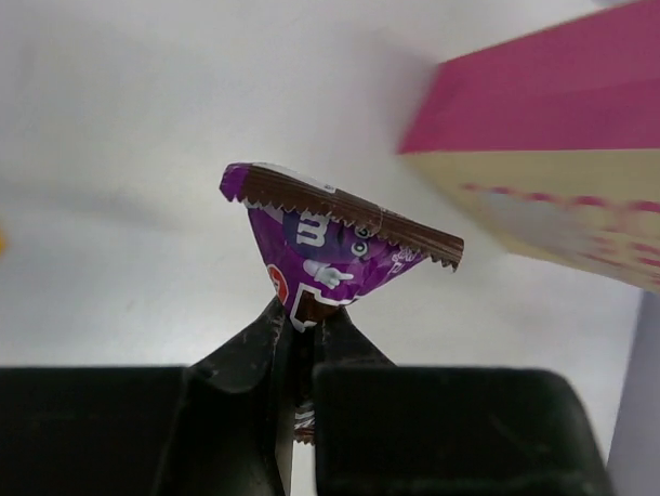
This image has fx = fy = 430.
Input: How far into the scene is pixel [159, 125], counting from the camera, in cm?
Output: 30.7 centimetres
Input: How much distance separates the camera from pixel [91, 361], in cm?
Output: 29.8 centimetres
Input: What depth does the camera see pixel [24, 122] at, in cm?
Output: 26.6 centimetres
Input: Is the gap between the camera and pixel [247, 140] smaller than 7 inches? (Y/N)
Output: N
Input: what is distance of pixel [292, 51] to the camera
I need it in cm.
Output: 35.4 centimetres
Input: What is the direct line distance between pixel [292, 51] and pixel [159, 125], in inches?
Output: 5.0 inches
